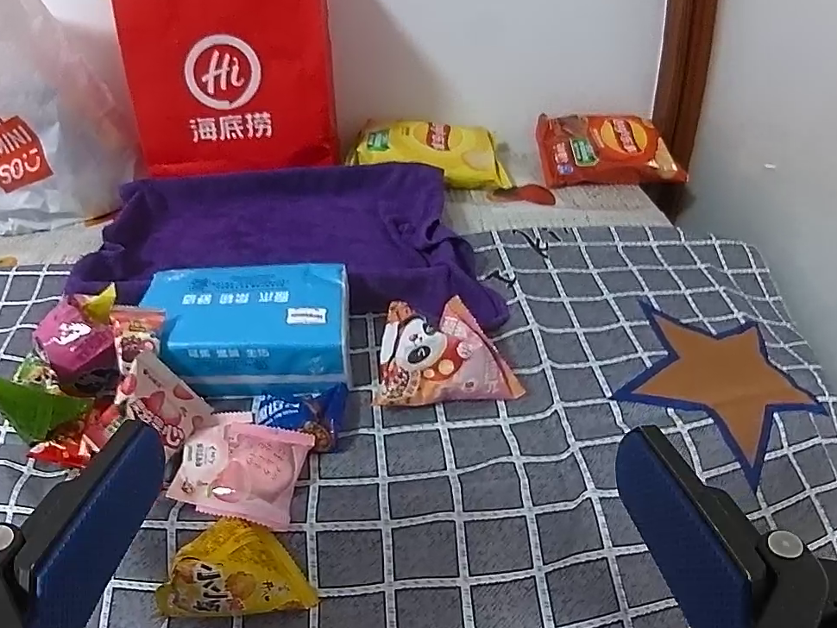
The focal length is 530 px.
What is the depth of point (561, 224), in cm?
55.0
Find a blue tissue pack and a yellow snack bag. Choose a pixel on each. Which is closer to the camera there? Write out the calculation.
Blue tissue pack: at (243, 331), depth ≈ 34.1 cm
Yellow snack bag: at (464, 152), depth ≈ 61.6 cm
Comparison: 34.1 < 61.6
Closer: blue tissue pack
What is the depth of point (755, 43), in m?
0.487
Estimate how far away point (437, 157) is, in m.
0.606
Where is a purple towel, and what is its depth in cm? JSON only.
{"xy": [373, 222], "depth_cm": 54.5}
